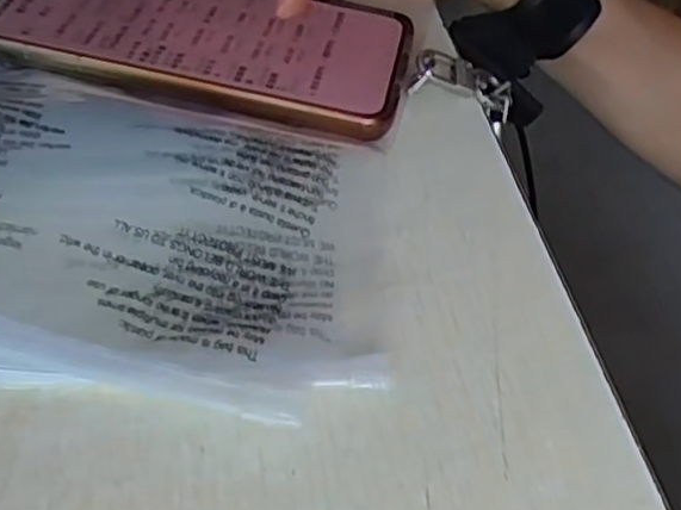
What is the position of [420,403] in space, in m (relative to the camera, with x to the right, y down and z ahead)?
(0.022, 0.041, 0.212)

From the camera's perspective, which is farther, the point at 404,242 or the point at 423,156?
the point at 423,156

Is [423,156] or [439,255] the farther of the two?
[423,156]

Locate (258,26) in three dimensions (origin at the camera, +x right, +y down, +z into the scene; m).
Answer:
(-0.033, -0.091, 0.306)

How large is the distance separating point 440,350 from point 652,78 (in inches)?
9.09

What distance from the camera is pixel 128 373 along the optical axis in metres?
0.200

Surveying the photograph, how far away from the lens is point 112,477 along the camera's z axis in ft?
0.627

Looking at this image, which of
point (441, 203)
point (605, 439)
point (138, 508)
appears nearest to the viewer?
point (138, 508)

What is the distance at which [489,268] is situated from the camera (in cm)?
25.1

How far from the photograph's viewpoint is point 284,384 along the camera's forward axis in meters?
0.202

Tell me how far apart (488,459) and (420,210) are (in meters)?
0.093

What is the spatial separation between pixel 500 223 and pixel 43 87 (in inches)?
6.55

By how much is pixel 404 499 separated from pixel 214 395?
0.055 meters

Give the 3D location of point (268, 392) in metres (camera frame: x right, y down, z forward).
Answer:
(-0.018, 0.035, 0.199)

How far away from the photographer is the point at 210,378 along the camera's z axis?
0.200 metres

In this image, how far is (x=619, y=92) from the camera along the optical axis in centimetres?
38.6

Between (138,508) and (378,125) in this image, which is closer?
(138,508)

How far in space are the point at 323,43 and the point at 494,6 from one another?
108 mm

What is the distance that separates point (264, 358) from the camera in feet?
0.679

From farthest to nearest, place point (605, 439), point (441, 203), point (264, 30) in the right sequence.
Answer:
point (264, 30) > point (441, 203) > point (605, 439)

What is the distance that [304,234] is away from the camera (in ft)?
0.786

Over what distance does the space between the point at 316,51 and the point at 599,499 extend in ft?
0.623

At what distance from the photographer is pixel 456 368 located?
22.0cm
